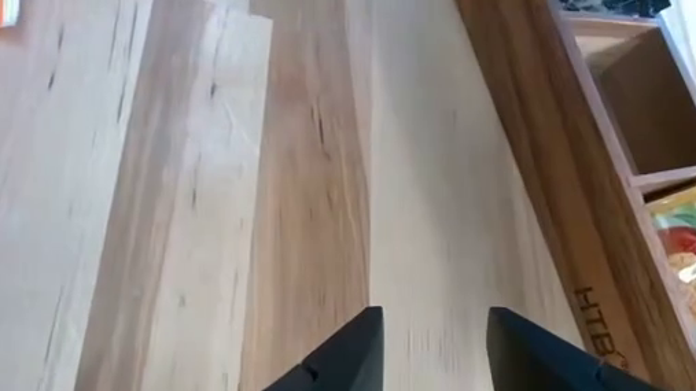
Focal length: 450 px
Which side of the fingers is the tray at pixel (599, 247) on, and how far over? Use cm.
Right 7.1 cm.

How far ahead, along the approach direction, is the tray at pixel (599, 247) from the gripper fingers? Use cm.
7.6 cm.

